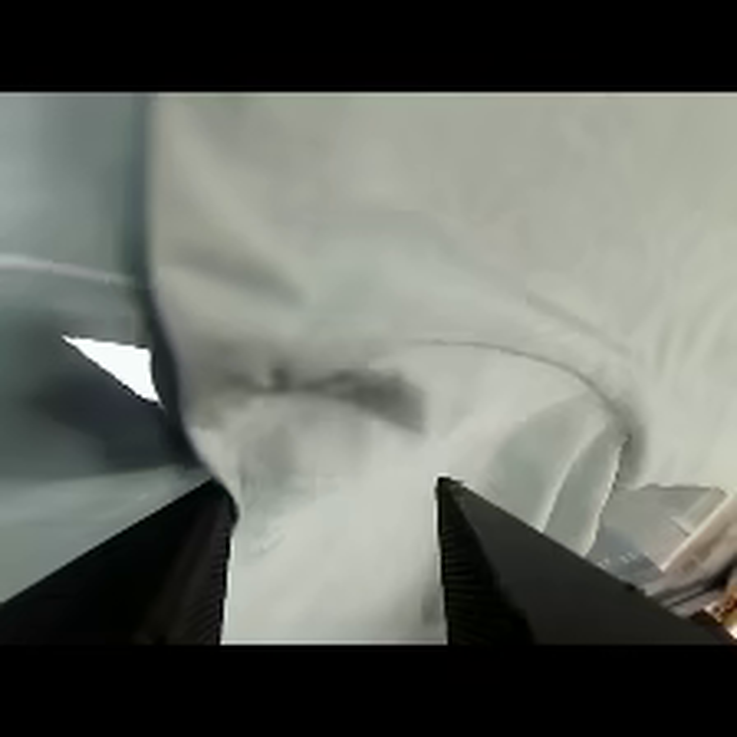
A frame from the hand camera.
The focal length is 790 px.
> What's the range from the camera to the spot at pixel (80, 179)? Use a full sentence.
From where the picture was taken, the spot at pixel (80, 179) is about 4.6 inches away.
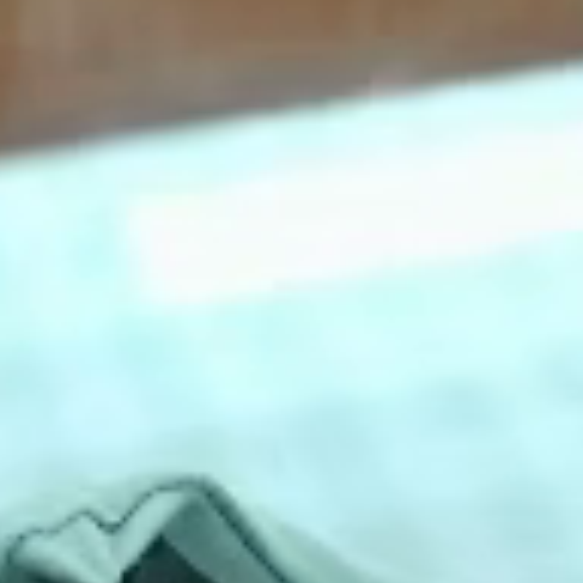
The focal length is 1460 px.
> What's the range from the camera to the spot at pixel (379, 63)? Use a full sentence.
From where the picture was taken, the spot at pixel (379, 63) is about 37.1 inches away.
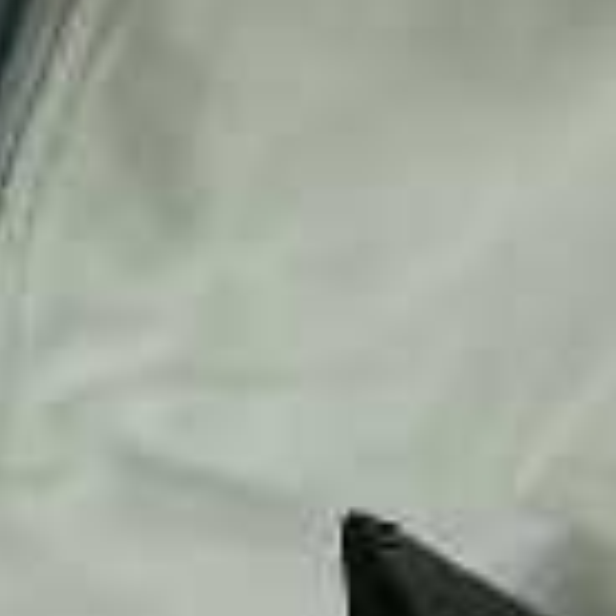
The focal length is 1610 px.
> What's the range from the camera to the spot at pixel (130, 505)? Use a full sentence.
From where the picture was taken, the spot at pixel (130, 505) is about 10.2 inches away.
